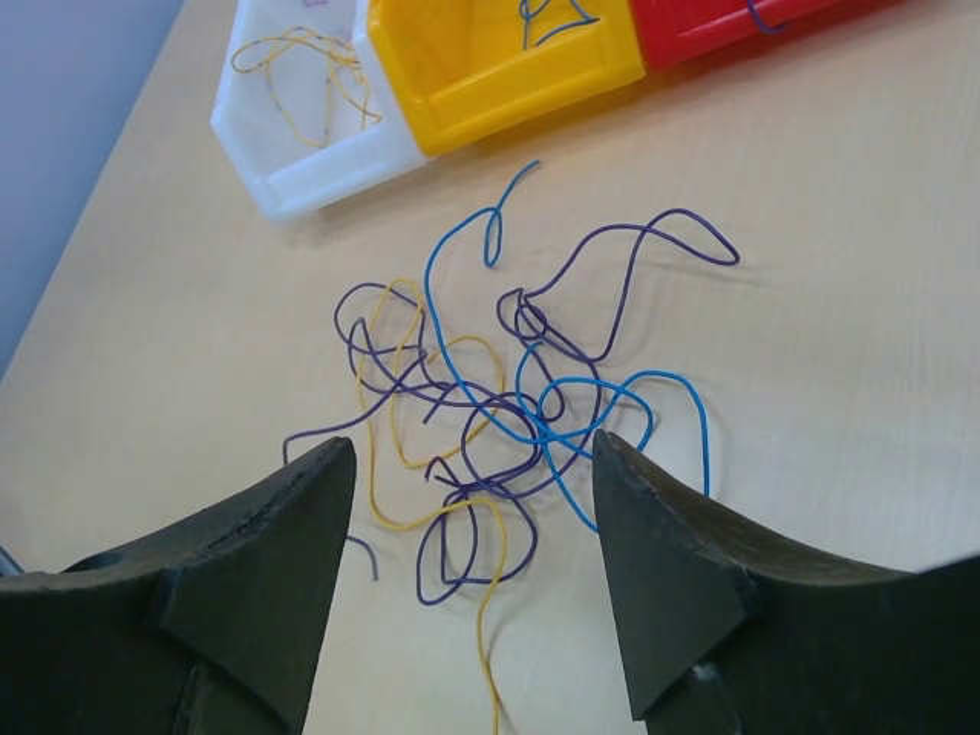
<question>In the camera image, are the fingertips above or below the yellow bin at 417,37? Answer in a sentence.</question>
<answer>The fingertips appear below the yellow bin at 417,37 in the camera image.</answer>
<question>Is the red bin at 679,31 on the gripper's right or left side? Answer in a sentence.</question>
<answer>For alignment with the red bin at 679,31, the direction of travel is right.</answer>
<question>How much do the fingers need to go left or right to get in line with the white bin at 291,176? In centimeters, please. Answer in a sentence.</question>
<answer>Laterally, the white bin at 291,176 lies away from the gripper tips by 11.3 cm left.</answer>
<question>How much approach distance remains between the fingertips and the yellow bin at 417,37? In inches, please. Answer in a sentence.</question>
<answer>The approach depth from the fingertips to the yellow bin at 417,37 is about 10.3 in.</answer>
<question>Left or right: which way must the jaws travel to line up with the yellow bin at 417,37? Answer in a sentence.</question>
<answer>Relative to the end effector, the yellow bin at 417,37 falls on the left.</answer>
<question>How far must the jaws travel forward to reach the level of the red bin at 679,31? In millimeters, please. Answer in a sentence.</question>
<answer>The forward distance from the fingertips along the approach axis to the red bin at 679,31 is 190 mm.</answer>
